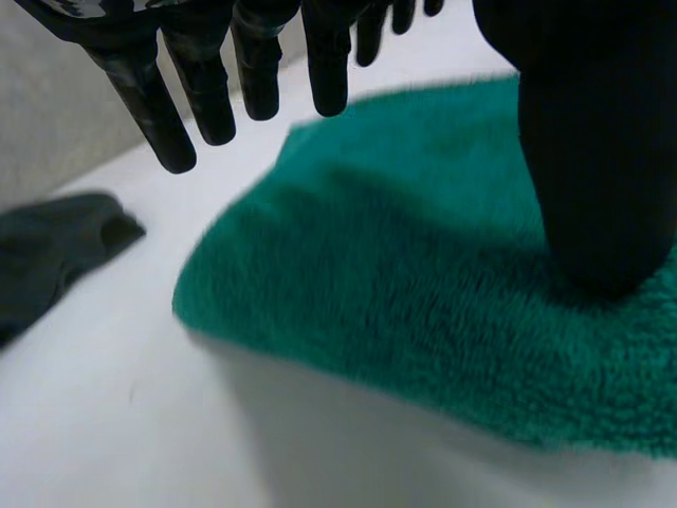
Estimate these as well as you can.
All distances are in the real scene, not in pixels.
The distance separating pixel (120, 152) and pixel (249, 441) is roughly 59.0 cm.
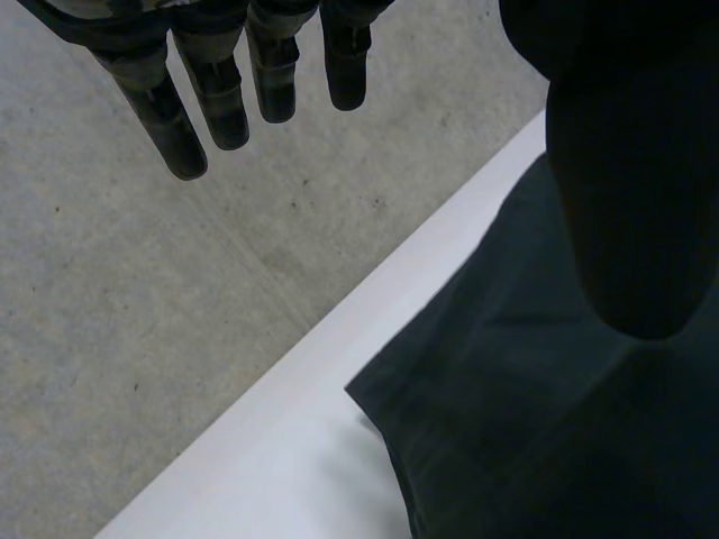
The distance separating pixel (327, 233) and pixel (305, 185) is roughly 7.6 cm.
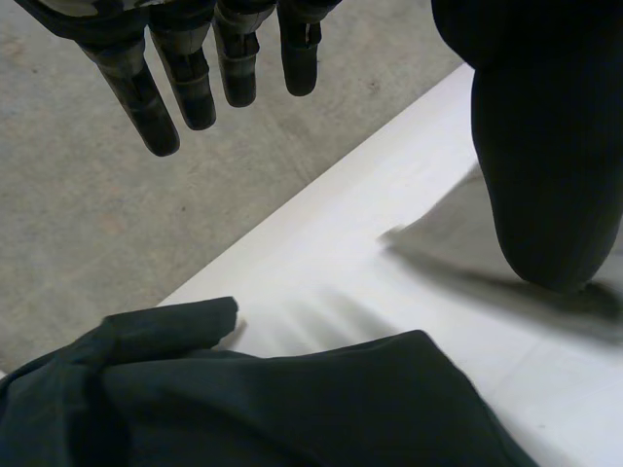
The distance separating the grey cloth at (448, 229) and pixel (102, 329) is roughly 26.5 cm.
